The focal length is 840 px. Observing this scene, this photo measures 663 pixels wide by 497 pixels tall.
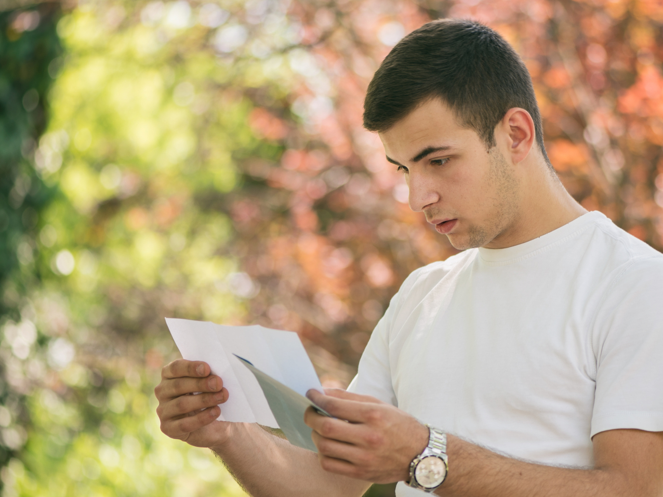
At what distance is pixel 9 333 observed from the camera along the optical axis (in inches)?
223

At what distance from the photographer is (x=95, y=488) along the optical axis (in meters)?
5.37

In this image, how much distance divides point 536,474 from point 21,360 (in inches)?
194

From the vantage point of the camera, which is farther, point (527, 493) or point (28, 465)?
point (28, 465)

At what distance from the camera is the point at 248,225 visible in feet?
22.8

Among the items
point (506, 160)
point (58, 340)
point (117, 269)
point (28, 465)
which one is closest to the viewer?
point (506, 160)

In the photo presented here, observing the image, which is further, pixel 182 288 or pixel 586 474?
pixel 182 288

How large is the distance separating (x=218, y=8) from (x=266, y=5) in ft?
0.94

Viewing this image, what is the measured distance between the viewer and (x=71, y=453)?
5.66 m

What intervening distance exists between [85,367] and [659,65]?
4.84m

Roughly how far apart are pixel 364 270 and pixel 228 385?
3456 mm

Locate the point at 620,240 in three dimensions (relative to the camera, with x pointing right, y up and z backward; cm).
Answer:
(61, 2, -174)

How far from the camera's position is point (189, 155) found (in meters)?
10.8

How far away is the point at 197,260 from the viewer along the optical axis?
29.6ft

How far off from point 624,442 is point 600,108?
9.94ft

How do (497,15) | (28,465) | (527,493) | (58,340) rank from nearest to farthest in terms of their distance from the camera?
(527,493) < (497,15) < (28,465) < (58,340)

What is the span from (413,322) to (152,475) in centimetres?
404

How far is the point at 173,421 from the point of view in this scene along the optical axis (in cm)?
188

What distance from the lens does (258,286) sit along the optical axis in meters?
6.32

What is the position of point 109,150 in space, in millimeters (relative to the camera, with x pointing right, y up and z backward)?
(-2869, 1272, -11104)

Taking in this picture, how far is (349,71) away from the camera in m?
4.90

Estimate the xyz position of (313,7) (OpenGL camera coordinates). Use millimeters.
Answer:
(-97, 1314, -4599)

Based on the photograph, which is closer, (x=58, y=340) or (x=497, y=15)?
(x=497, y=15)
